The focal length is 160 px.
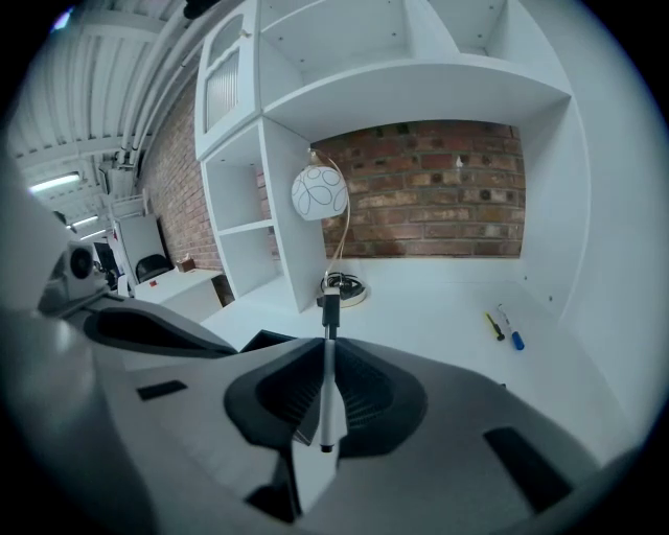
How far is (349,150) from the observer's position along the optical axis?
0.499m

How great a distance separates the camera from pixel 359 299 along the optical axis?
0.430m

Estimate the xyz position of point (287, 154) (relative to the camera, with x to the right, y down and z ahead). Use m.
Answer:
(-0.117, -0.282, 0.363)

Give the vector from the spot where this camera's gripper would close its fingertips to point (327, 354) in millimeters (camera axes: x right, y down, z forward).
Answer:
(4, 16, -1)

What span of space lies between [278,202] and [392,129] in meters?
0.455

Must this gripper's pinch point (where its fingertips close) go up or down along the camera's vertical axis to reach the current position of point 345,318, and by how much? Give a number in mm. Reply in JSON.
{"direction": "down", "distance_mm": 91}

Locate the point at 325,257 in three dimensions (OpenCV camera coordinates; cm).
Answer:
(-2.5, -1.1, 57.8)

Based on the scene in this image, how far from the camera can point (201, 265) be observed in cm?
120.8

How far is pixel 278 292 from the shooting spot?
543mm

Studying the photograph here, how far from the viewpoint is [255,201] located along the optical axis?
58.1 centimetres

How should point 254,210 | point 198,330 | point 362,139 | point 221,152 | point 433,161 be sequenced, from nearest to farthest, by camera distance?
point 198,330 → point 221,152 → point 433,161 → point 362,139 → point 254,210

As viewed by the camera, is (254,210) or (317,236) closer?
(317,236)

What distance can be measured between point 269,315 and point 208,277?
0.858 meters

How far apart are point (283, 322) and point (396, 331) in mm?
278

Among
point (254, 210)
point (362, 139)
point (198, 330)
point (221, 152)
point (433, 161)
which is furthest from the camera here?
point (254, 210)

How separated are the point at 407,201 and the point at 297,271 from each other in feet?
1.397

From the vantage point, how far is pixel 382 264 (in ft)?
1.704

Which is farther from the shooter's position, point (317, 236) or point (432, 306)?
point (317, 236)

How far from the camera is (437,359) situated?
218 mm

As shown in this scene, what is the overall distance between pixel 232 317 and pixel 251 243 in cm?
28.1

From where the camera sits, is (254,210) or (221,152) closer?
(221,152)

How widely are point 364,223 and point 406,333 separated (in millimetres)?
407

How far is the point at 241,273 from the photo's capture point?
0.537 m

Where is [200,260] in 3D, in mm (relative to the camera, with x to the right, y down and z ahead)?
(-1201, 2, 1186)

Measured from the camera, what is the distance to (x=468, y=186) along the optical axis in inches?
15.48

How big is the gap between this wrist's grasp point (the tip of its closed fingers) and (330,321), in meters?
0.018

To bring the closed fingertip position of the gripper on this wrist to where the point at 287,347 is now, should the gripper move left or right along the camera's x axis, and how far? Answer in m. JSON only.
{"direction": "left", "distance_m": 0.021}
